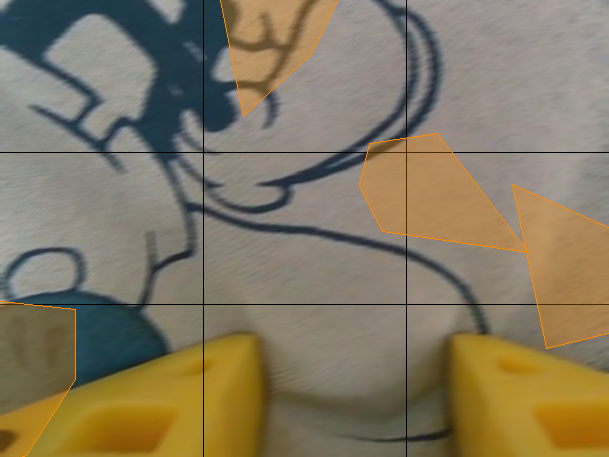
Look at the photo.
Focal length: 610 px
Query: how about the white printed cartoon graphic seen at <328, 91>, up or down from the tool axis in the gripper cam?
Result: Up
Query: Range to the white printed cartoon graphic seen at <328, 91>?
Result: 3.0 inches
